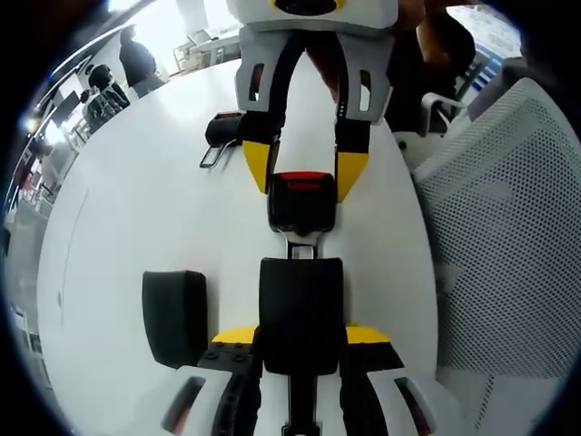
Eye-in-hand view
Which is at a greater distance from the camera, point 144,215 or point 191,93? point 191,93
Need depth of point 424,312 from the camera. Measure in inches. 4.8 inches
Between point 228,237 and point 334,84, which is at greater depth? point 228,237
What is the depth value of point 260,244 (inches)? 5.8 inches
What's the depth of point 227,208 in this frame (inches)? 6.3 inches
